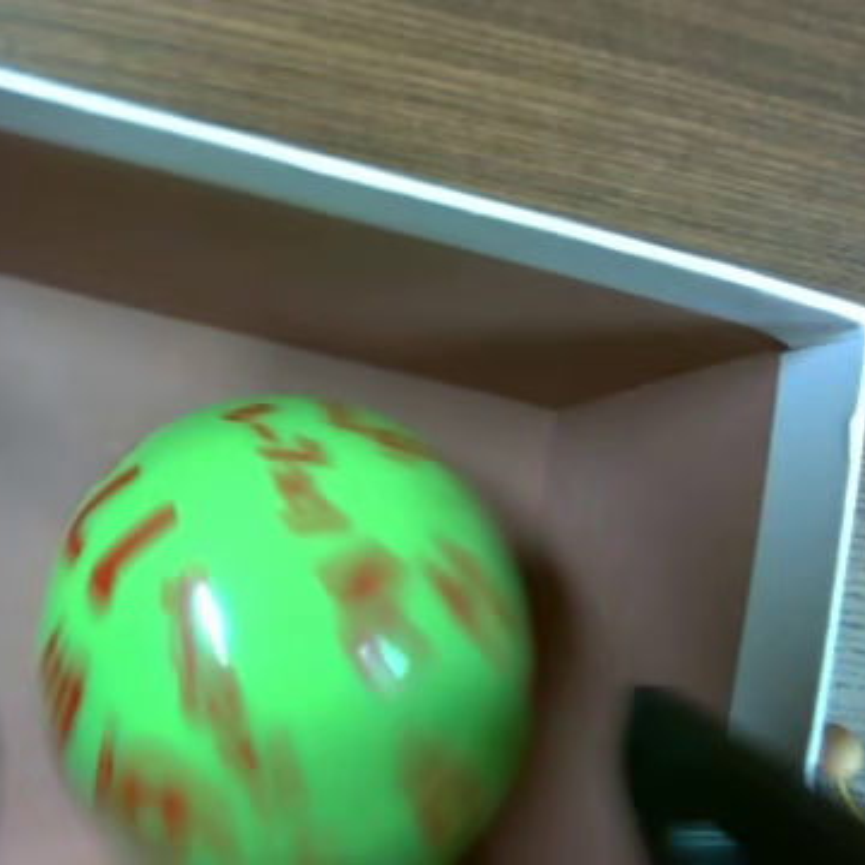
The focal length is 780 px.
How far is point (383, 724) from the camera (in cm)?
9.7
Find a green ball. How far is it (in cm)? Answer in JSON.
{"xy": [287, 645], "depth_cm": 9.7}
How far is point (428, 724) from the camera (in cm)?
10.0
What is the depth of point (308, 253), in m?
0.111
